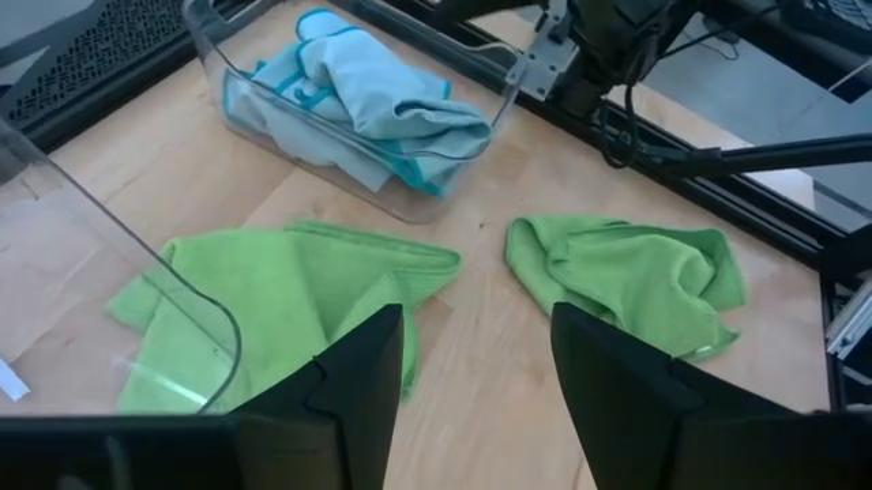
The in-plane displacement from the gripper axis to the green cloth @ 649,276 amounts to 173 mm right and 99 mm down.
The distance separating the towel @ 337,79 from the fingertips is 314 mm.
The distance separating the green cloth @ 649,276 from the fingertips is 326 mm.
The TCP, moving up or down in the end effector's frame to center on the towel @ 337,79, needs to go 63 mm up.
